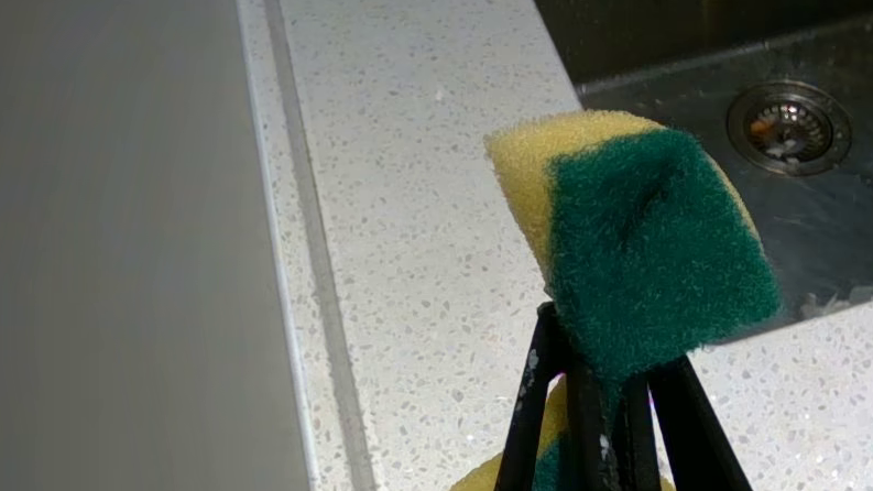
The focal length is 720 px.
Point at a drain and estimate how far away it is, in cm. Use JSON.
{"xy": [787, 123], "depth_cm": 69.6}
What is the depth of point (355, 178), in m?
0.395
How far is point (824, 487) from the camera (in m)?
0.299
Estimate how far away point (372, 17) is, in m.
0.456
